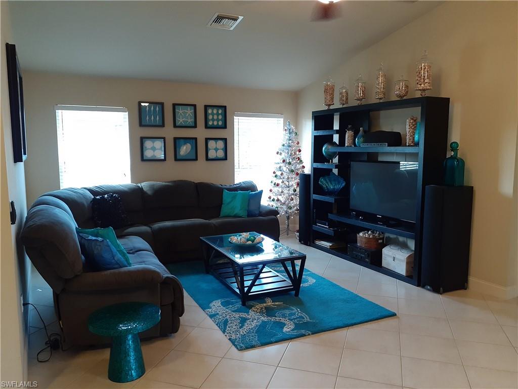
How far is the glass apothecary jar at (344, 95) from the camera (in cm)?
563.9
